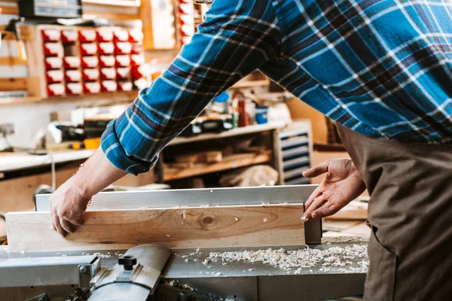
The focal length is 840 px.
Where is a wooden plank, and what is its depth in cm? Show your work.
Pixel: (164, 229)
Edges: (8, 233), (302, 224)
Span in pixels = sqrt((302 - 8)^2 + (233 - 224)^2) = 294 px
Physical span: about 70.0 cm
Distance = focal length * physical span / span in pixels = 840 * 70.0 / 294 = 200.0 cm
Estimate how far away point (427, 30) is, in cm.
160.4
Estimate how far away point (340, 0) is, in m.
1.58
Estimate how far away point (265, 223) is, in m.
2.00
